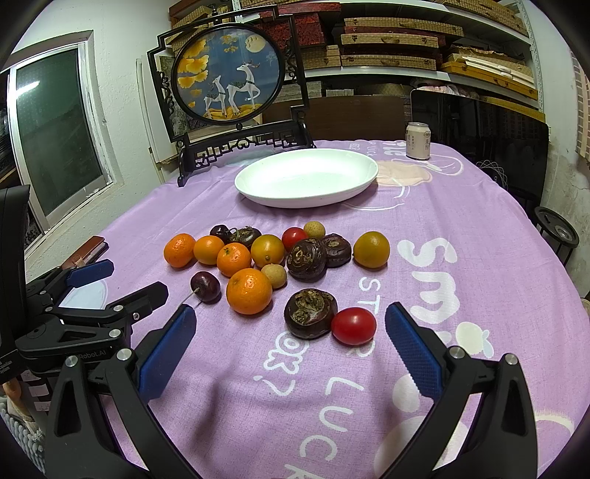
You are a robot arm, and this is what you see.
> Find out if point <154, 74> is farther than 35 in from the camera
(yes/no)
No
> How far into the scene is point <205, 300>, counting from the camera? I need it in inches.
8.0 in from the camera.
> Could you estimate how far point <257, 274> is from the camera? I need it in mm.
191 mm, roughly.
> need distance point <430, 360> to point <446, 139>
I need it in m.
The distance is about 1.254 m.
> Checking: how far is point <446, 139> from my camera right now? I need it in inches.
Somewhere near 35.1 in.
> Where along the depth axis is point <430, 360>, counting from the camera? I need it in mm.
Its depth is about 63 mm.
